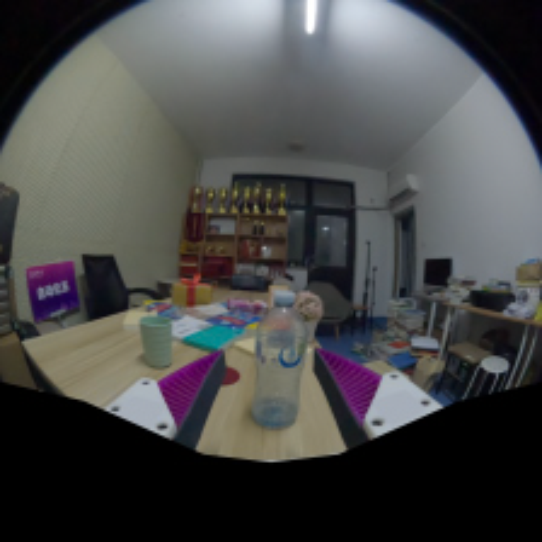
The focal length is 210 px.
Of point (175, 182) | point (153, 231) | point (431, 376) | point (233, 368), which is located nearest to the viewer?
point (233, 368)

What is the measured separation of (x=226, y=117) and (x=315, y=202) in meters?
2.217

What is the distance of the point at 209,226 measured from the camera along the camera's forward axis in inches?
140.45

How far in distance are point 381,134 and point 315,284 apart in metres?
2.660

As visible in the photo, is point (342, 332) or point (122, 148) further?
point (342, 332)

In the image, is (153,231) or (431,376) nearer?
(431,376)

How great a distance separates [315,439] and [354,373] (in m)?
0.224

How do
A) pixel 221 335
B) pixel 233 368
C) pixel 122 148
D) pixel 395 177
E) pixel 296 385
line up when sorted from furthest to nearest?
pixel 395 177 → pixel 122 148 → pixel 221 335 → pixel 233 368 → pixel 296 385

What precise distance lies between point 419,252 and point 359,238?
1.286m

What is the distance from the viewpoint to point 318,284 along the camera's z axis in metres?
3.267

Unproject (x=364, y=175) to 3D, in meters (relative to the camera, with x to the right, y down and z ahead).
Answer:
(1.868, -1.921, 3.709)

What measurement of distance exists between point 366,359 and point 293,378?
2308 mm

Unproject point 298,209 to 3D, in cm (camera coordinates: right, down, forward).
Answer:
(48.7, -111.5, 377.8)

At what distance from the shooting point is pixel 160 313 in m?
0.782

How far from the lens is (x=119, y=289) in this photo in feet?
5.316

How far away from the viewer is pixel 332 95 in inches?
71.30

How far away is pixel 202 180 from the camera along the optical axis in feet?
12.280

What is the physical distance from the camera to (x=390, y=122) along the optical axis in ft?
6.701

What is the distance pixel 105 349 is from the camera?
15.07 inches

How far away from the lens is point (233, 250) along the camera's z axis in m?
3.557

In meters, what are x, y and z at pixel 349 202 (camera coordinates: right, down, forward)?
(1.497, -1.312, 3.766)

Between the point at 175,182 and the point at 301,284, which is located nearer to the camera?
the point at 175,182

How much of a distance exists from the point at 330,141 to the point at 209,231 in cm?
259.7
